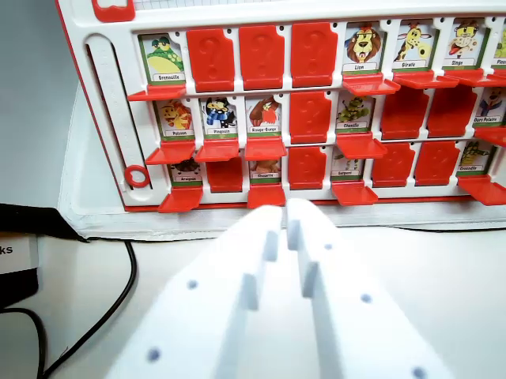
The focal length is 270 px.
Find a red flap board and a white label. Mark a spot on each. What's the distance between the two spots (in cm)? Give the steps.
Red flap board: pixel (211, 50), depth ≈ 17.2 cm
White label: pixel (364, 66), depth ≈ 18.2 cm
Difference across the image ≈ 10.0 cm
Depth difference = 18.2 − 17.2 = 1.0 cm
Total distance = √(difference across the image² + depth difference²) = √(10.0² + 1.0²) = 10.0 cm
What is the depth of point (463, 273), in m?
0.226
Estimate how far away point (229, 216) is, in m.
0.236
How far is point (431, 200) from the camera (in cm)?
22.8
